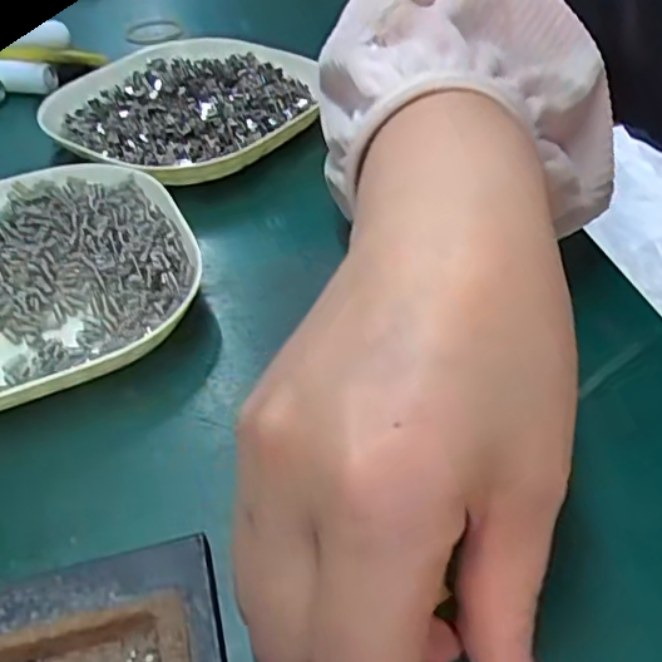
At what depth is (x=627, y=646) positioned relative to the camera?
18.0 centimetres

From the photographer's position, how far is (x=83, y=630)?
0.18 m

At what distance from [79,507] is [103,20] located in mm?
473

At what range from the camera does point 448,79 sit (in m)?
0.22

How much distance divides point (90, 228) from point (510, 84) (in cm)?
19.1

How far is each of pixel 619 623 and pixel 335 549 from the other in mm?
96

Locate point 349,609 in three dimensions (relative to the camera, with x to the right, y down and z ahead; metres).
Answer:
(0.003, 0.052, 0.132)

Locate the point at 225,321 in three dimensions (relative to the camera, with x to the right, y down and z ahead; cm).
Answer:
(-4.2, -0.4, 28.3)

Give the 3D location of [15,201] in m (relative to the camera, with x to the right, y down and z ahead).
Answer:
(-0.146, -0.060, 0.327)

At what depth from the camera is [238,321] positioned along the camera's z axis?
0.928 feet

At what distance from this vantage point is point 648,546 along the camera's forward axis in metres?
0.20

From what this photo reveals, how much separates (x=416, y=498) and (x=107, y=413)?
0.15m

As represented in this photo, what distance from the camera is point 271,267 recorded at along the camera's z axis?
12.27 inches

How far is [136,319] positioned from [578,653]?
0.19 m

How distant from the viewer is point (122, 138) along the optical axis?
363mm

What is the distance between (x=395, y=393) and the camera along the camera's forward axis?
0.460 feet

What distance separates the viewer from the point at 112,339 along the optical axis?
27.1 centimetres

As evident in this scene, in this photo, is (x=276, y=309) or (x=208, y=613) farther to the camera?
(x=276, y=309)

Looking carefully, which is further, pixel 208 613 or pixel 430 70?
pixel 430 70

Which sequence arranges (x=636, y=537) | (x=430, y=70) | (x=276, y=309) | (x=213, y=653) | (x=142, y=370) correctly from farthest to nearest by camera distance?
(x=276, y=309) → (x=142, y=370) → (x=430, y=70) → (x=636, y=537) → (x=213, y=653)

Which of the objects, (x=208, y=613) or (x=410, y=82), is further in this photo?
(x=410, y=82)

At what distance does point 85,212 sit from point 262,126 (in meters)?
0.11

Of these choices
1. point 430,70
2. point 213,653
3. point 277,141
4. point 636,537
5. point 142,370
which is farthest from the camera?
point 277,141
